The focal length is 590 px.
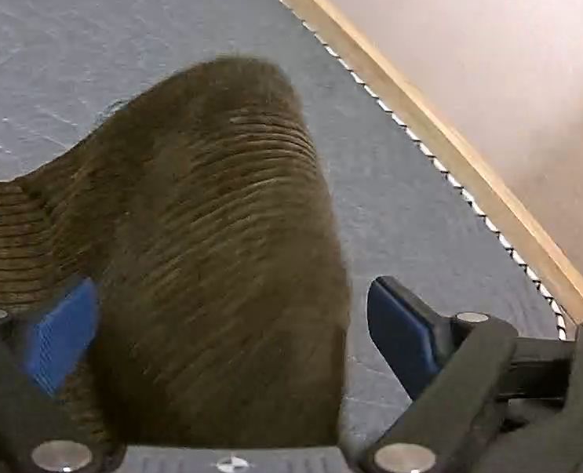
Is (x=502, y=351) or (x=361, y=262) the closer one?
(x=502, y=351)

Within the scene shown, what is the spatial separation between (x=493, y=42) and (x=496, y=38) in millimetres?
12

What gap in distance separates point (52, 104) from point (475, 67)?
1006 millimetres

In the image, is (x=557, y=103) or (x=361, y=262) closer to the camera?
(x=361, y=262)

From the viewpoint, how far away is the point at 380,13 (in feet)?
4.046

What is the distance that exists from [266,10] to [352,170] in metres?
0.354

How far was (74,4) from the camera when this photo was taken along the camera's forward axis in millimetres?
504

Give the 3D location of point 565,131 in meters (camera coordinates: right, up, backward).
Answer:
(0.591, 0.204, -1.136)

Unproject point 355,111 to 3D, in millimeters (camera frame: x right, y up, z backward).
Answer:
(86, 162, -748)

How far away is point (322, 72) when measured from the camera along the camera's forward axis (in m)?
0.776

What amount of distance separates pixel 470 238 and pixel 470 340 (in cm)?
63.1

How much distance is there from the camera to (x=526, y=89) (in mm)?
1144

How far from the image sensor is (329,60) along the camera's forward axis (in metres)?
0.832

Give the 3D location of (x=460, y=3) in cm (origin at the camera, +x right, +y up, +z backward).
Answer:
(37.8, 49.1, -115.2)

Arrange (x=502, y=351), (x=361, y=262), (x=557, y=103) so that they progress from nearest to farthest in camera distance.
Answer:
(x=502, y=351), (x=361, y=262), (x=557, y=103)

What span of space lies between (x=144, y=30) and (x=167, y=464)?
22.13 inches

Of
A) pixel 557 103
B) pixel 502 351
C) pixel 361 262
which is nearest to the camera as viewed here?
pixel 502 351

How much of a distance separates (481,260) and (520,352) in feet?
2.029

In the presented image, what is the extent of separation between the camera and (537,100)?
1143 mm

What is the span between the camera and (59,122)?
0.381 m

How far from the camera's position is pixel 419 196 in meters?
0.686

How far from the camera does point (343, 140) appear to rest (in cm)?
66.3
